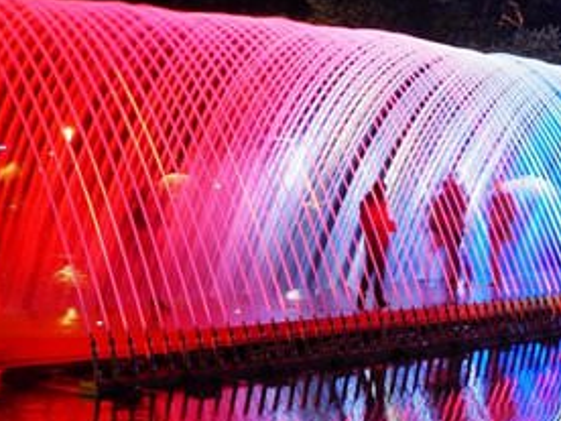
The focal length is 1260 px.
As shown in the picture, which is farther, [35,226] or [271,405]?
[35,226]

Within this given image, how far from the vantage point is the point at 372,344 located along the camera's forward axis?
15.2 meters

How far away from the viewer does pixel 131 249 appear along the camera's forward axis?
18.9 m

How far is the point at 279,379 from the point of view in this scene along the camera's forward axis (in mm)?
13172

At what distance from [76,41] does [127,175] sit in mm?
2459

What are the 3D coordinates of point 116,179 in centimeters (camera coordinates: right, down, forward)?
(-193, -36, 1518)

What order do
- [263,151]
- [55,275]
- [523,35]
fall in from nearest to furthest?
[263,151] < [55,275] < [523,35]

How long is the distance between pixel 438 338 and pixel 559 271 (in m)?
5.13

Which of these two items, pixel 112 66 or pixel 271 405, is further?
pixel 112 66

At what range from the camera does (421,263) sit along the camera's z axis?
19.6 metres

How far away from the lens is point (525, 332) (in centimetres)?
1705

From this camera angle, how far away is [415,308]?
55.4 feet

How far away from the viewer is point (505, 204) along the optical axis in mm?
19678

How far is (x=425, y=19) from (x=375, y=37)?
1692 cm

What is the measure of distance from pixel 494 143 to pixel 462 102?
0.94 m

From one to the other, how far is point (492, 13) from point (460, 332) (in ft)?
70.3

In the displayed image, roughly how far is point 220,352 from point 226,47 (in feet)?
16.7

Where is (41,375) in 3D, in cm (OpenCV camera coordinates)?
(-239, 166, 1289)

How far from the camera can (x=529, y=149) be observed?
2015 centimetres

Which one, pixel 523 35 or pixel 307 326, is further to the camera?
pixel 523 35

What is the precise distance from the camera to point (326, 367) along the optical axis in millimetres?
14051

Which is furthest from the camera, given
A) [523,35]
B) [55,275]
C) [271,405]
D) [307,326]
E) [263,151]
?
[523,35]

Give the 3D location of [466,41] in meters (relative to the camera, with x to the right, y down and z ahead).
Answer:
(5.00, -4.54, 33.80)
